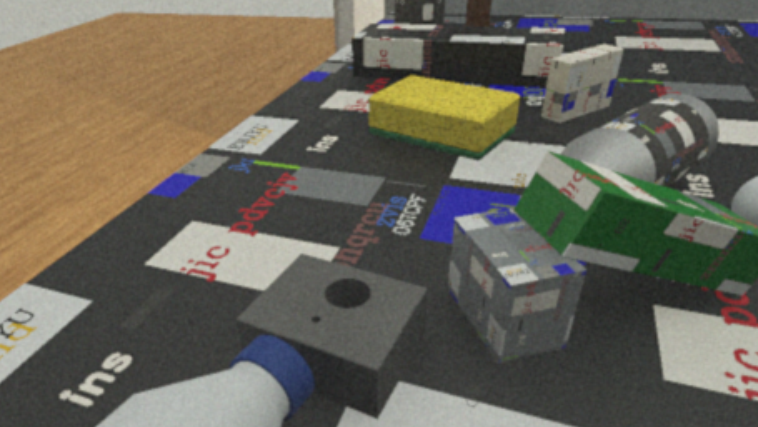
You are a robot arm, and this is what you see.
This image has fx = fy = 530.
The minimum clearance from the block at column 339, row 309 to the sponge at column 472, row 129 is 19.4 centimeters.
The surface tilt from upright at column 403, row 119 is 0°.
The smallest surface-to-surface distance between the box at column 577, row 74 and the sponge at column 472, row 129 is 4.2 centimeters.
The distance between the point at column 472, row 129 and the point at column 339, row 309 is 22.5 centimeters.
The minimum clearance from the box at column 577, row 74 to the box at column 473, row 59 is 4.3 centimeters.
